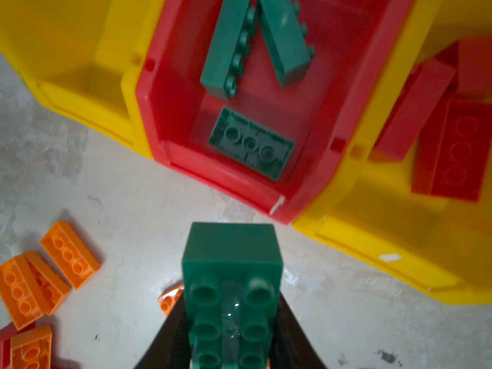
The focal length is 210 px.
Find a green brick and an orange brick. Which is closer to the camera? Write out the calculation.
Green brick: pixel (236, 21), depth ~ 15.2 cm
Orange brick: pixel (62, 244), depth ~ 22.5 cm
Comparison: 15.2 < 22.5
Closer to the camera: green brick
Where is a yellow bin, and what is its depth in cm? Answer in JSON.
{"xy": [456, 248], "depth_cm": 14.8}
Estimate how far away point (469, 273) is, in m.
0.134
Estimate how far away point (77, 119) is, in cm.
18.3
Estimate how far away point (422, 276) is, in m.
0.141
